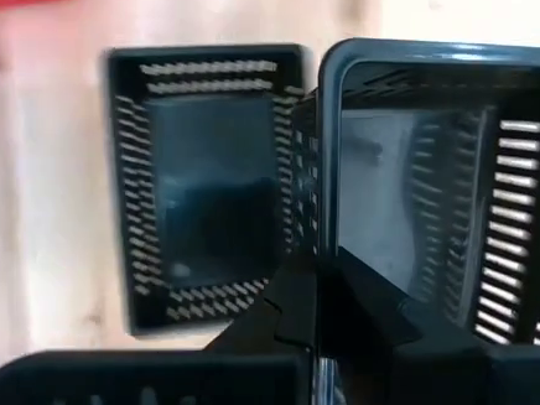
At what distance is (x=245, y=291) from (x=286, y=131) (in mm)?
110

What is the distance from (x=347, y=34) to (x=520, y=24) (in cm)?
14.2

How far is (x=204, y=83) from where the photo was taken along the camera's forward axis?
0.24 meters

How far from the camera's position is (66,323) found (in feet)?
0.87

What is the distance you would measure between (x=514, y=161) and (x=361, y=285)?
0.343ft

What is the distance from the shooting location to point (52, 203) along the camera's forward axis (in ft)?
0.87

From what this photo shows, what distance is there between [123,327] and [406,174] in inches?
8.24

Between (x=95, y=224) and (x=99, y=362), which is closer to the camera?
(x=99, y=362)

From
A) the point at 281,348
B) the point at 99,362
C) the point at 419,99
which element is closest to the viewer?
the point at 99,362

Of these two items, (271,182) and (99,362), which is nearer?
(99,362)

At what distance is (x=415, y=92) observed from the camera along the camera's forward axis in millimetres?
132

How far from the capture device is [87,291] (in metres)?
0.27

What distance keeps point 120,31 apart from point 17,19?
0.06 m

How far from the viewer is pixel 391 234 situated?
0.16 metres

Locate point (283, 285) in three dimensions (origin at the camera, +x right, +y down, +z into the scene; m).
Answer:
(0.003, 0.017, 0.082)

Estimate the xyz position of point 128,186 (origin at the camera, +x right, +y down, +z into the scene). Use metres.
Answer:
(-0.079, -0.009, 0.232)

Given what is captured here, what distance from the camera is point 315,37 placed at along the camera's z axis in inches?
11.22

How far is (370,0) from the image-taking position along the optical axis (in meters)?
0.29

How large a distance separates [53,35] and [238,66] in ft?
0.42

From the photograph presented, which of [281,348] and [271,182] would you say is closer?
[281,348]

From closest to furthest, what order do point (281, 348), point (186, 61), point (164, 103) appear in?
1. point (281, 348)
2. point (186, 61)
3. point (164, 103)

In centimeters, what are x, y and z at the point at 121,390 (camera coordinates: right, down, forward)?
(-1.3, 1.7, 3.7)

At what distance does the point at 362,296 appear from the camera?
0.07 m
